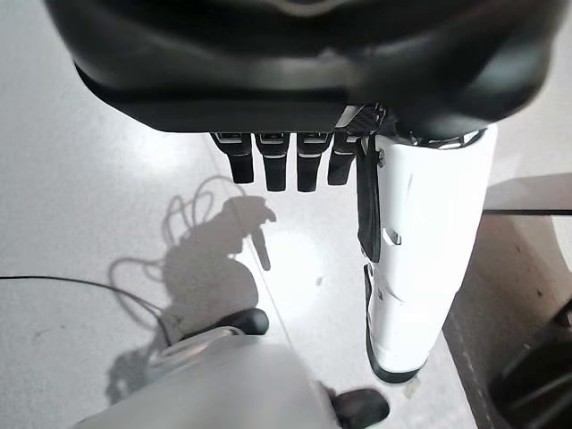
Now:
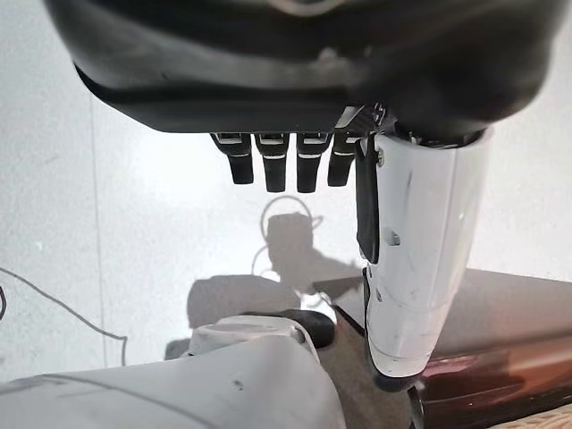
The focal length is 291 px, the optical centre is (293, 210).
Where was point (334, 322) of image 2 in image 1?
hidden
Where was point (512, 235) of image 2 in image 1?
[560, 127]
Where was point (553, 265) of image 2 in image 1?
out of view
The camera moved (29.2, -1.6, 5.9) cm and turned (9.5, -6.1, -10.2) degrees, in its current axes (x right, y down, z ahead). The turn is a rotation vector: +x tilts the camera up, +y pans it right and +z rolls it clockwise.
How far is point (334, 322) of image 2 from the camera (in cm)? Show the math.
In image 1: hidden, so can't triangulate
Depth by eye ≈ 53.3 cm
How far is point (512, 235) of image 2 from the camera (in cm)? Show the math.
In image 1: (560, 127)
Lens distortion: small
Corrected for the turn = (560, 127) rotated by (-9.5, 6.1, 10.2) degrees = (624, 226)
Disparity in x = 624 − 512 = 112 px
Pixels from centre = 624 − 293 = 331 px
Depth = (focal length × move right − pixels from centre × move ahead) / disparity = (291 × 29.2 − 331 × 5.9) / 112 = (8497.2 − 1952.9) / 112 = 6544.3 / 112 = 58.4 cm
